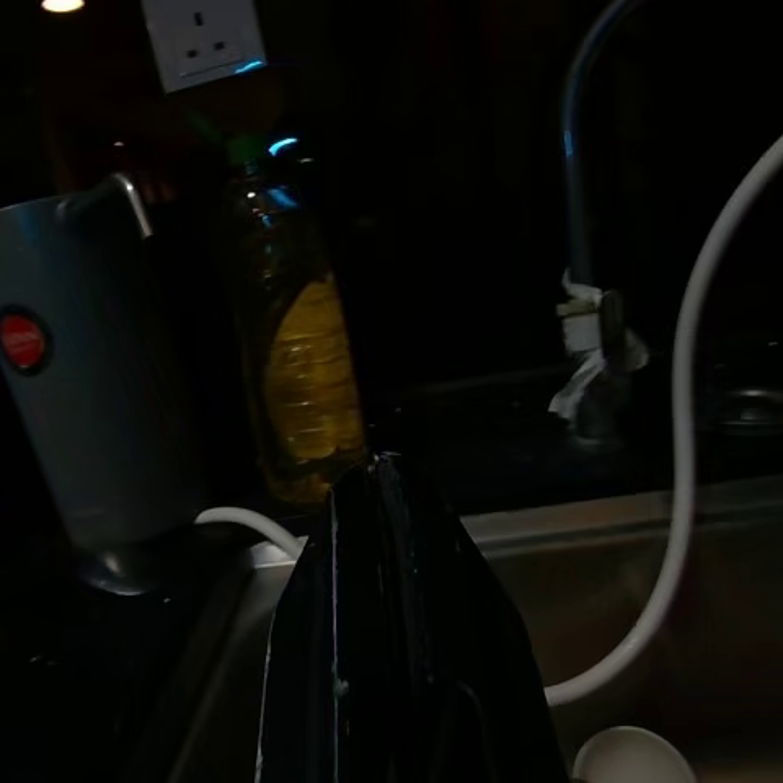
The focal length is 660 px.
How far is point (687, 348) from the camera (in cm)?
38.4
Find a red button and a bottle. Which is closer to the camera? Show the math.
Red button: pixel (23, 341), depth ≈ 42.0 cm
Bottle: pixel (299, 376), depth ≈ 47.6 cm
Depths: 42.0 < 47.6
Closer to the camera: red button
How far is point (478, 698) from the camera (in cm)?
6.4
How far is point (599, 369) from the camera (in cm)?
41.0
